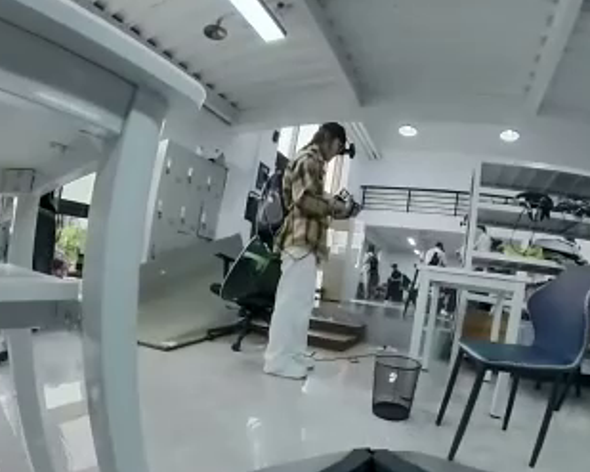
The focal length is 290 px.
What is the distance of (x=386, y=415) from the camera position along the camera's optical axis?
1.092 metres

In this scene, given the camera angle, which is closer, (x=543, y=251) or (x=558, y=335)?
(x=558, y=335)

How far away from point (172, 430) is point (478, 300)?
2385 millimetres

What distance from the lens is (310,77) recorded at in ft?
10.799

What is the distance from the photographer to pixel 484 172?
7.629ft

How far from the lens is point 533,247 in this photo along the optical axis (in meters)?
1.861

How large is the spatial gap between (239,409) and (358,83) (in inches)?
129.21

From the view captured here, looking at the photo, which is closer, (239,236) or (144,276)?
(144,276)

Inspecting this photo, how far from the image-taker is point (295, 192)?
5.642 feet

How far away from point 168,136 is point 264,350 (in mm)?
2738

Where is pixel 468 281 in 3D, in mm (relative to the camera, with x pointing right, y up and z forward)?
(854, -201, 1251)

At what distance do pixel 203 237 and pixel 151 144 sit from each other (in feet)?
10.768

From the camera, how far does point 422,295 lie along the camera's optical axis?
4.546ft

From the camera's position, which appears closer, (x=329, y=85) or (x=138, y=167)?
(x=138, y=167)

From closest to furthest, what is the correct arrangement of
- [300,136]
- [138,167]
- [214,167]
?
[138,167] → [214,167] → [300,136]

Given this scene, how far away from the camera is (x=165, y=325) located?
7.426 feet

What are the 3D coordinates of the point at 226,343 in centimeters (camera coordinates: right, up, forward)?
(-60.0, -86.3, 233.4)

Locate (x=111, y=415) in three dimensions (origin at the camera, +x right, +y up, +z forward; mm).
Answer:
(-187, -158, 233)

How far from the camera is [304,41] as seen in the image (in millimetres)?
2735

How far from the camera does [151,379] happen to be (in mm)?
1403

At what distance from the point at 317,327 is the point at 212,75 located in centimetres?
321.2

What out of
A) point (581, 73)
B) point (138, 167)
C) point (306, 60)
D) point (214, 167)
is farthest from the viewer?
point (214, 167)

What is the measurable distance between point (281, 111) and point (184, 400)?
3596 millimetres
